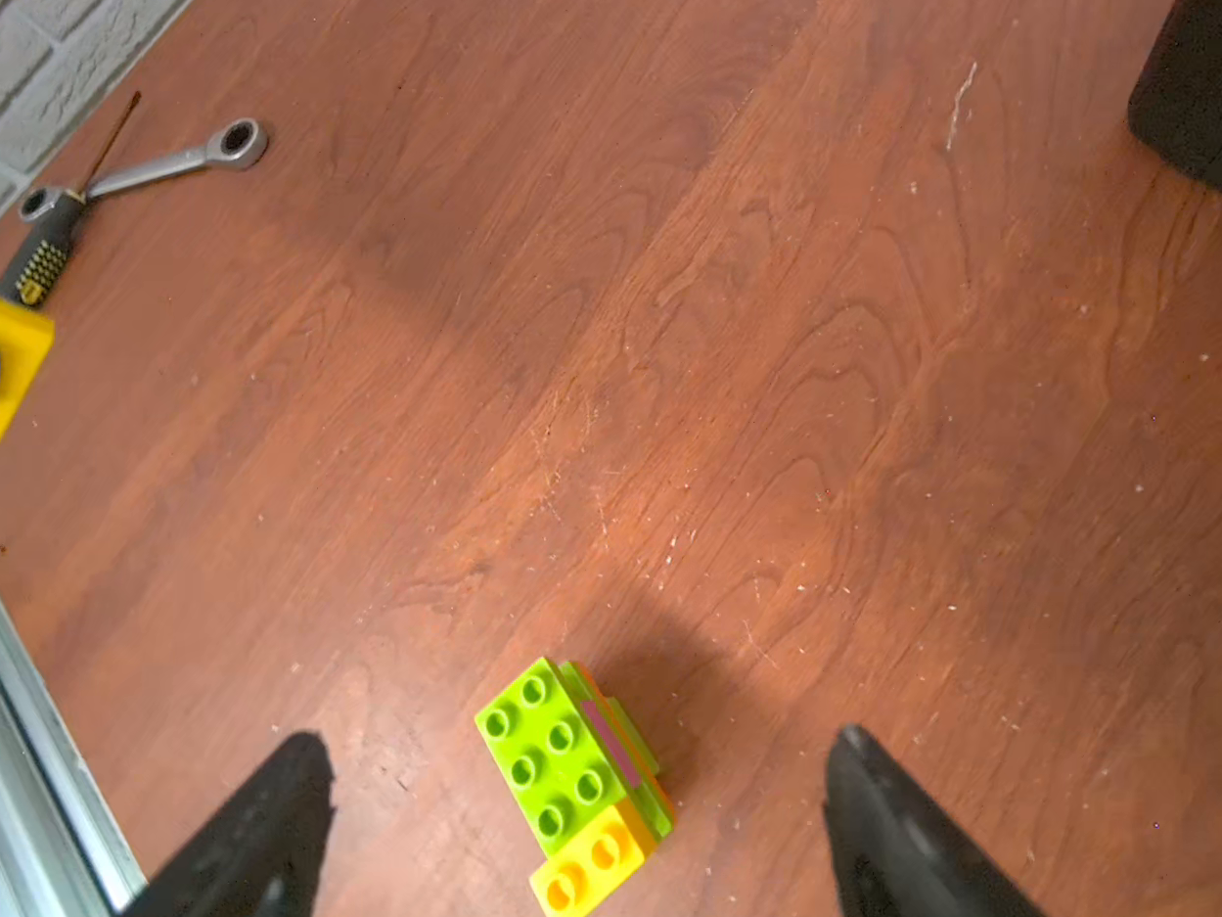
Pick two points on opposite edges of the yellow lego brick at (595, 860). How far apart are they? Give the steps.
Actual span ≈ 3.8 cm
Edge pixels: (543, 910), (641, 817)
Span in the image = √((641 − 543)² + (910 − 817)²) = 135 px
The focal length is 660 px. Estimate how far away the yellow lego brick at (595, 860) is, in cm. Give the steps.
Distance from the camera = focal length × actual span / span in the image = 660 × 3.8 / 135 = 18.6 cm
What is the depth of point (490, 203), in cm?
39.7
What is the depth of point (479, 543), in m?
0.32
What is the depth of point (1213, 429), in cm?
24.6
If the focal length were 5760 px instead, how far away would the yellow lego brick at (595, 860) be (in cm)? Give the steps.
Distance from the camera = focal length × actual span / span in the image = 5760 × 3.8 / 135 = 162.1 cm
